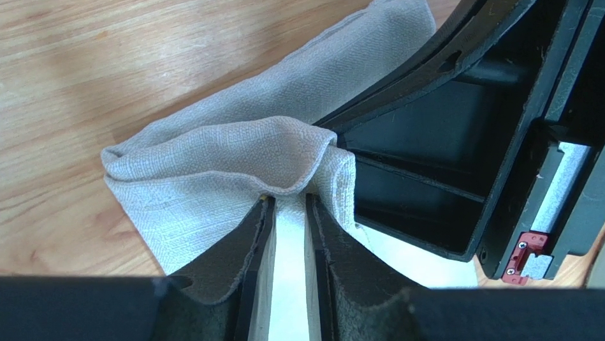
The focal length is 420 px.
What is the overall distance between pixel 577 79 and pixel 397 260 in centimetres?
15.8

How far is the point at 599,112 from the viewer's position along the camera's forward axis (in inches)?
4.35

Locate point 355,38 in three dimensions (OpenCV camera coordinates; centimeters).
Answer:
(2.3, -5.8, 18.1)

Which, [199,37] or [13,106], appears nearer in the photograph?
[13,106]

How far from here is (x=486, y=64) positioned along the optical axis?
0.12 m

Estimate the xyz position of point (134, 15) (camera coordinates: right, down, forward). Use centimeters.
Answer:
(-5.9, -5.5, 14.1)

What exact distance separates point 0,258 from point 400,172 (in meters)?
0.14

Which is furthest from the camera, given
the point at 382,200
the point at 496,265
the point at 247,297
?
the point at 382,200

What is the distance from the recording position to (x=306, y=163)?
5.55 inches

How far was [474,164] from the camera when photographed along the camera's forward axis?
5.42 inches

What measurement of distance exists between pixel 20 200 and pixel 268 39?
0.11 meters

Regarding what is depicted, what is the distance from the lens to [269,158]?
152 millimetres

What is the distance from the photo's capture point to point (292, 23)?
6.80 inches

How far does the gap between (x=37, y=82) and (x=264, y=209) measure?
0.285ft

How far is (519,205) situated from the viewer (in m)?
0.12

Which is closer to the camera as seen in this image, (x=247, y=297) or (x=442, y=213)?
(x=247, y=297)

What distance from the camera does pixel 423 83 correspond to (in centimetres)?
12.5
